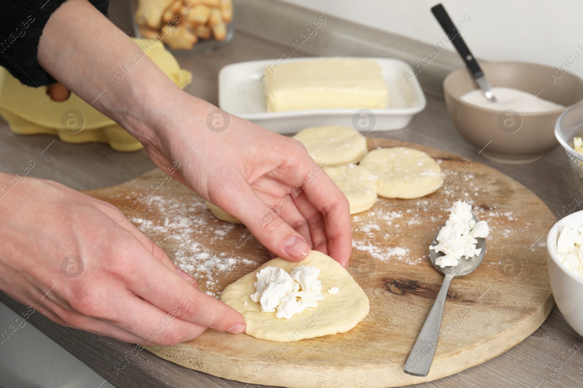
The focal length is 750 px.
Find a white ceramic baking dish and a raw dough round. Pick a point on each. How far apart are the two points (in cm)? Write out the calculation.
White ceramic baking dish: pixel (292, 122), depth ≈ 76.2 cm
Raw dough round: pixel (308, 319), depth ≈ 52.8 cm
Difference in the image plane ≈ 16.2 cm
Depth difference = 76.2 − 52.8 = 23.4 cm
Distance = √(difference in the image plane² + depth difference²) = √(16.2² + 23.4²) = 28.5 cm
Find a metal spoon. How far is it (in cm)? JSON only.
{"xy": [437, 311], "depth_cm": 53.0}
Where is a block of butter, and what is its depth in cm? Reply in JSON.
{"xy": [325, 85], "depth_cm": 77.7}
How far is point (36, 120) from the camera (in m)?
0.746
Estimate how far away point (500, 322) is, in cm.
53.0
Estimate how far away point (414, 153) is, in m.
0.707
